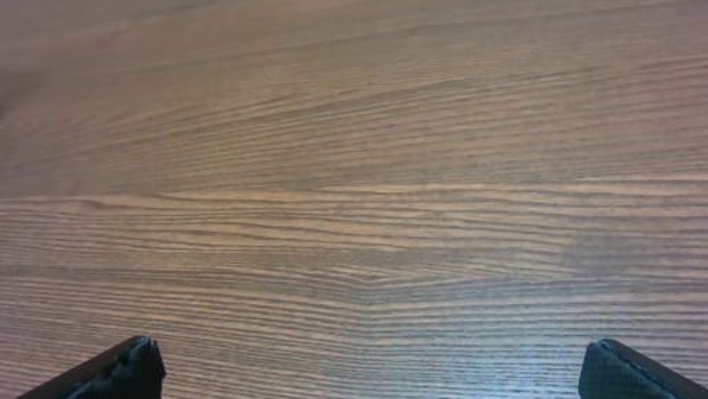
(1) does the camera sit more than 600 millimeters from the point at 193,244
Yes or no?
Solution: No.
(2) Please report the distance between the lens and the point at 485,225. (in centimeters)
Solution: 27.2 centimeters.
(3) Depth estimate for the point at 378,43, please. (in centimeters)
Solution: 45.4 centimeters.
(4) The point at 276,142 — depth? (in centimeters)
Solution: 38.5 centimeters.
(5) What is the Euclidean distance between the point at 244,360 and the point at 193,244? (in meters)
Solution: 0.108 meters.
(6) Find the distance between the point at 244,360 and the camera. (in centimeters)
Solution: 25.4 centimeters.
